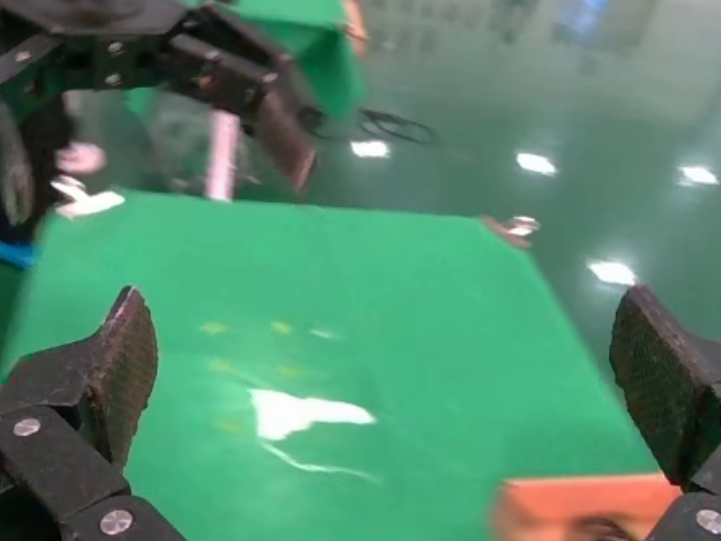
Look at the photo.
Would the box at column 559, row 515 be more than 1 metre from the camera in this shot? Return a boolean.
False
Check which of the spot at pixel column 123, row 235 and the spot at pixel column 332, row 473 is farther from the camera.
The spot at pixel column 123, row 235.
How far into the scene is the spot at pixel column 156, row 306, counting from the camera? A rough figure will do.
0.71 metres.
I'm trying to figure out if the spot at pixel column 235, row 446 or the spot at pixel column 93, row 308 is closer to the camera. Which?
The spot at pixel column 235, row 446.
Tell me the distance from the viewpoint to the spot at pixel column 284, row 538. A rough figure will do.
0.54 metres.
